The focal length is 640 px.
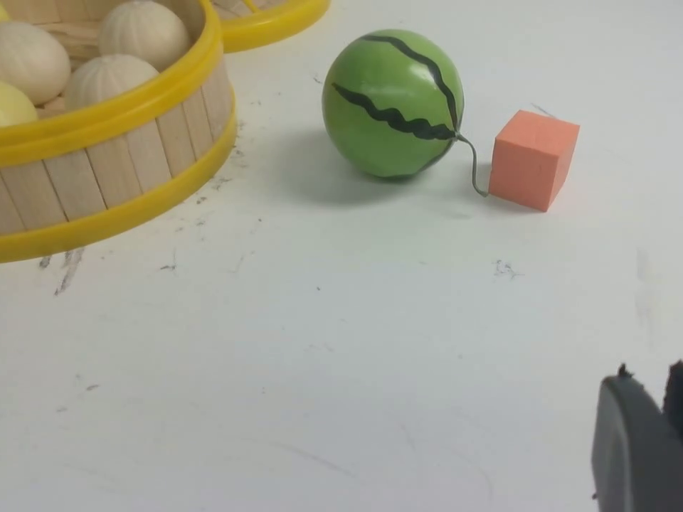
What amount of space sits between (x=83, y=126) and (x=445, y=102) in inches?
6.57

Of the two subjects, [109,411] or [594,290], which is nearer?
[109,411]

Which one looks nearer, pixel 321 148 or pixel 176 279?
pixel 176 279

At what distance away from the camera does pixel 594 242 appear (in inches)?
12.45

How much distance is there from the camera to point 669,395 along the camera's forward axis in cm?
9.9

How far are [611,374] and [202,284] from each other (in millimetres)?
184

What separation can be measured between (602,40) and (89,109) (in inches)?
15.12

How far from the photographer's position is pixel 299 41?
0.501 metres

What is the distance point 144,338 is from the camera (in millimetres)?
281

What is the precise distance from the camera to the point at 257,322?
0.285 m

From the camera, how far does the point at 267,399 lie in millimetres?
254

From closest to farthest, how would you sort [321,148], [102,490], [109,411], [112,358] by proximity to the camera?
[102,490] → [109,411] → [112,358] → [321,148]

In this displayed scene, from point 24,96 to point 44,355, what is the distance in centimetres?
13.5

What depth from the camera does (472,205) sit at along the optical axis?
1.123ft

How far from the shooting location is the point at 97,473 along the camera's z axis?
234 mm

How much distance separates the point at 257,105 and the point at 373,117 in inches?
5.38

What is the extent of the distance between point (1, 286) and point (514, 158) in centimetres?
25.2

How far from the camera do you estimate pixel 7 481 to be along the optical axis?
234 mm

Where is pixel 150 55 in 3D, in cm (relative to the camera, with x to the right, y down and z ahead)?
(-10.7, -11.4, 38.0)

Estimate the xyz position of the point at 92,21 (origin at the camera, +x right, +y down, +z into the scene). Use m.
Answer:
(-0.166, -0.157, 0.454)

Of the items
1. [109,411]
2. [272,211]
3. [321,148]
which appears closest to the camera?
[109,411]

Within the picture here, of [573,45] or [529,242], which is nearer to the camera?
[529,242]

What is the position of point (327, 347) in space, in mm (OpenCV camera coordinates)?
(-6, 39, 273)
